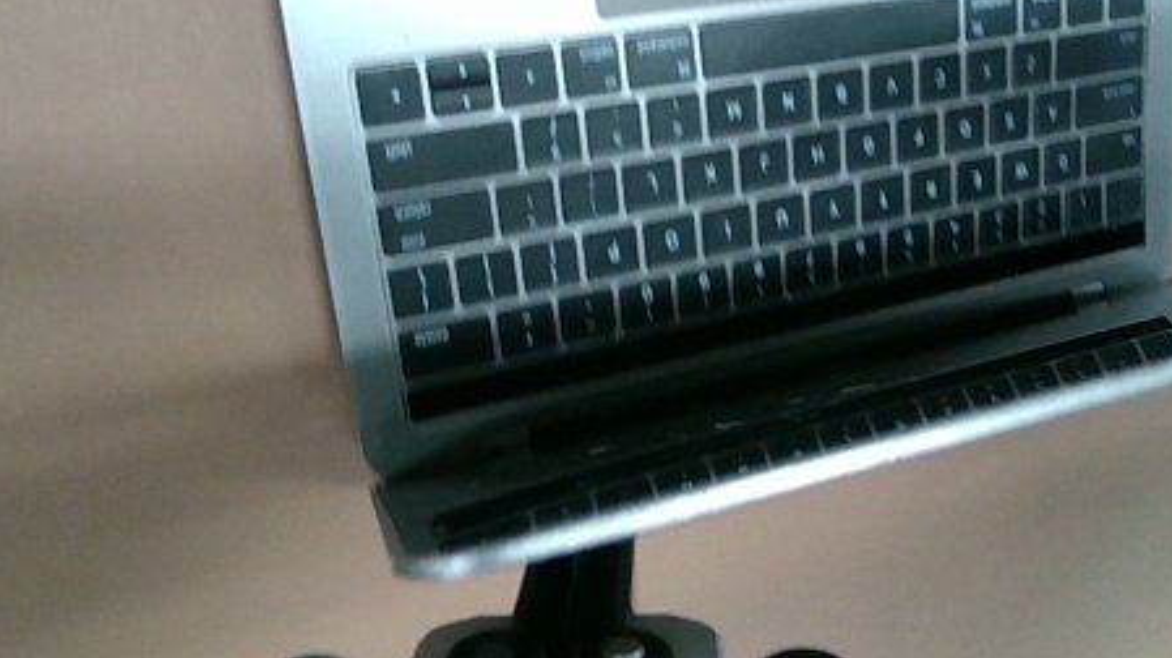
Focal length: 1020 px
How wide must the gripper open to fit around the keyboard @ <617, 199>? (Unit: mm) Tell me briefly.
Width-wise, the keyboard @ <617, 199> comes in at 100 millimetres.
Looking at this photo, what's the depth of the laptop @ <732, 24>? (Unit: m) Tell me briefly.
The laptop @ <732, 24> appears at a camera distance of 0.301 metres.
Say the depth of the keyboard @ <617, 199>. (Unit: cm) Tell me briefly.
Measured from the camera, the keyboard @ <617, 199> is 30.0 centimetres away.
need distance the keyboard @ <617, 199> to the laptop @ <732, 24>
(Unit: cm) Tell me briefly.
The 3D distance between the keyboard @ <617, 199> and the laptop @ <732, 24> comes to 6.2 centimetres.
